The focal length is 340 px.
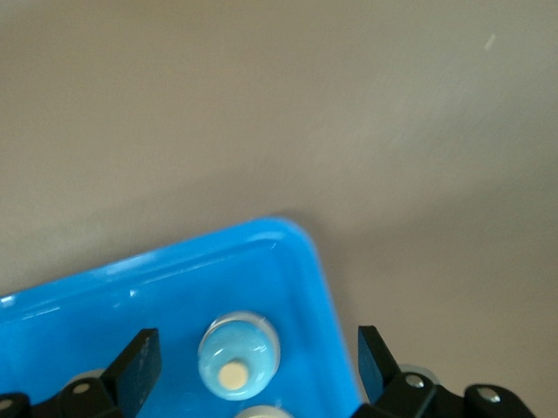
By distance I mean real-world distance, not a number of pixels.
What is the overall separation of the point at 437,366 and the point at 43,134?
1.270 feet

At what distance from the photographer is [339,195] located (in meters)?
0.281

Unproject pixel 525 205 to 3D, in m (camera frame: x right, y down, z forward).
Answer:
(0.204, -0.004, 0.280)

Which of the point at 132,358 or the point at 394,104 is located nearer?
the point at 132,358

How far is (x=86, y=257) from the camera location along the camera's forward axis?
0.930ft

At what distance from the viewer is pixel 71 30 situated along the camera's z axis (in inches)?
10.80

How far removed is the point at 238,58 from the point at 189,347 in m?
0.244

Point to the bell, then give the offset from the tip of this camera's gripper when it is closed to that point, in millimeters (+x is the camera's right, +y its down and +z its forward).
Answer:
(238,353), offset (-20, 45, 82)

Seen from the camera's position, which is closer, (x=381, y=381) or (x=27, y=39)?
(x=381, y=381)

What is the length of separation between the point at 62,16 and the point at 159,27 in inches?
3.13

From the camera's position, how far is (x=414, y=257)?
28.3 cm

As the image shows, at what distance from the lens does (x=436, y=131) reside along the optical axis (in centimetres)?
27.7

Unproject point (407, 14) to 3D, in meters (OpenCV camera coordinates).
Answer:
(0.103, -0.160, 0.272)

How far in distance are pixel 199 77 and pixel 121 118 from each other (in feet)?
0.239

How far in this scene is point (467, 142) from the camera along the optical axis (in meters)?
0.277

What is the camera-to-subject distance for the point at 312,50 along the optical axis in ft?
0.901

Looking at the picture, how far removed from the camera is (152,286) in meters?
0.279
